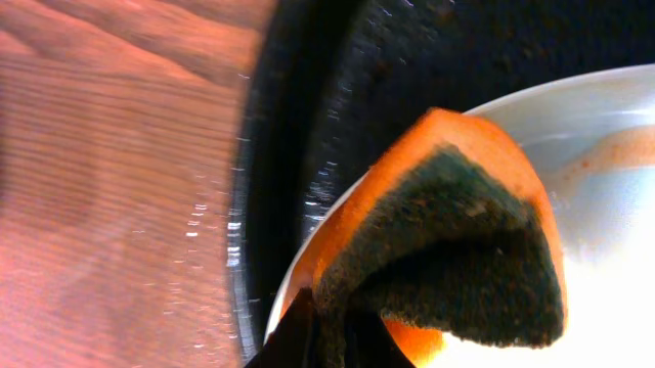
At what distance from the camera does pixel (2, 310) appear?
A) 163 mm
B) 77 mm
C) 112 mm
A
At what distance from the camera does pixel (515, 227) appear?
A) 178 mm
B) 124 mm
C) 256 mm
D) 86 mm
D
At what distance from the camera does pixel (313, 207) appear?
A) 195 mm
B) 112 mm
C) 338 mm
B
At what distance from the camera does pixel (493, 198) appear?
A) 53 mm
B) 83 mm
B
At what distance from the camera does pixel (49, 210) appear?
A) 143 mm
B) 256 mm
A
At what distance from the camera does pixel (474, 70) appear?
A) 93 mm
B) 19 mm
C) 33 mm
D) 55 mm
A
